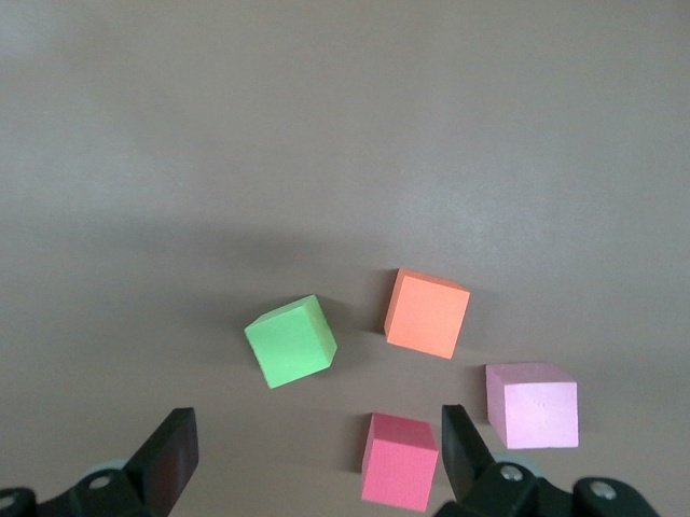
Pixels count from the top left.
If I tell you to grab whichever is farther left in the image, which do you take, the green block located at (291, 338) or the pink block located at (530, 395)?
Answer: the green block
If the image were spun half a turn in its own plane, would the green block located at (291, 338) lie to the right or left of the orange block located at (427, 307)?
Answer: right
